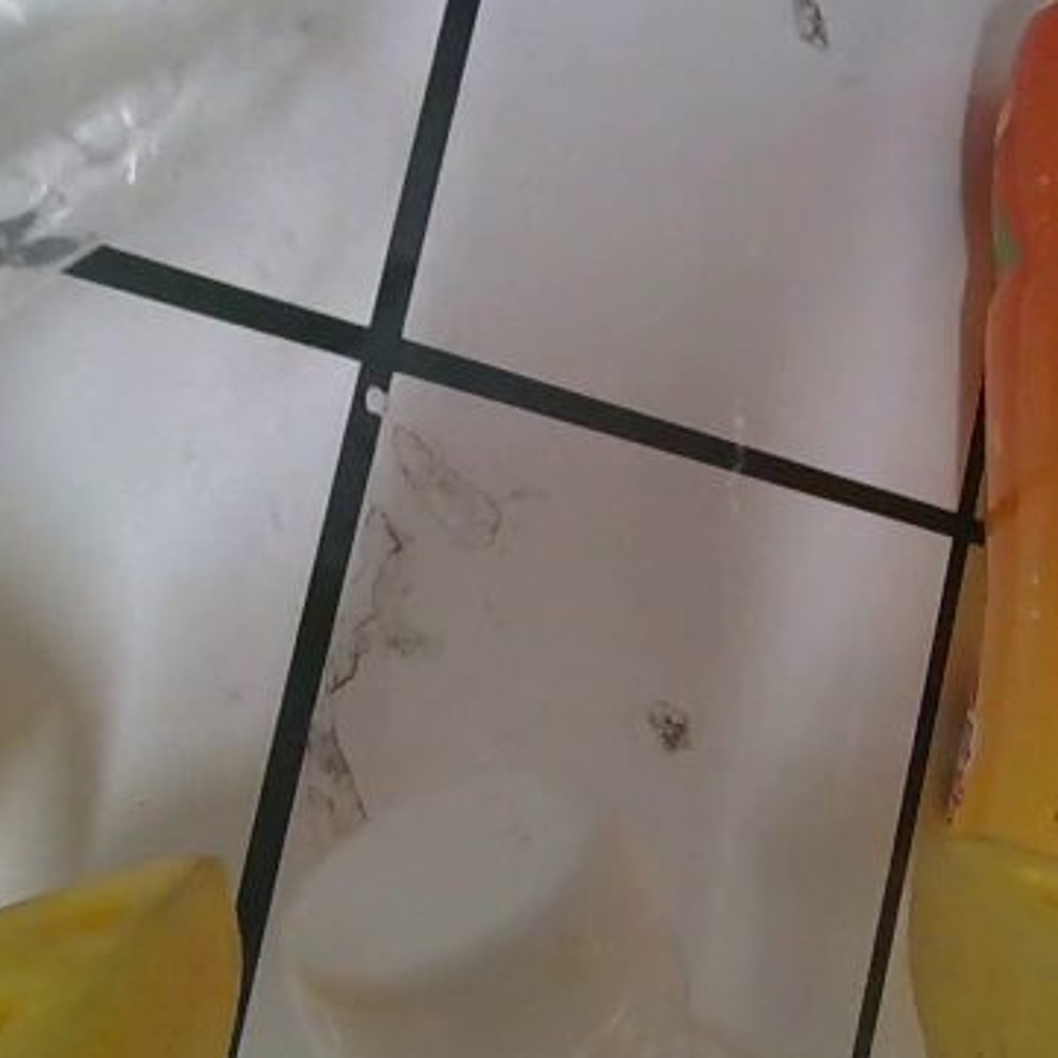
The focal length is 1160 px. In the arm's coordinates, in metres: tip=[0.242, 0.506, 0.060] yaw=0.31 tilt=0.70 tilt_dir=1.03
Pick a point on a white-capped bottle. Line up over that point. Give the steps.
White-capped bottle: pixel (485, 965)
Where the gripper would land: (352, 779)
Error right in the image: about 0.012 m
Error up in the image: about -0.023 m
Image right, in the arm's axes = (cos(yaw), sin(yaw)) = (cos(0.31), sin(0.31)) = (0.952, 0.305)
Image up, in the arm's axes = (-sin(yaw), cos(yaw)) = (-0.305, 0.952)
Move = error right * image right + error up * image up = 0.012 * (0.952, 0.305) + (-0.023) * (-0.305, 0.952) = (0.018, -0.018) m
Goal = tip + move = (0.242, 0.506) + (0.018, -0.018) = (0.260, 0.488) m
Length of the move = sqrt(0.018^2 + (-0.018)^2) = 0.025 m
Lined up to begin with (within 0.02 m)? 0.025 >= 0.02, so no
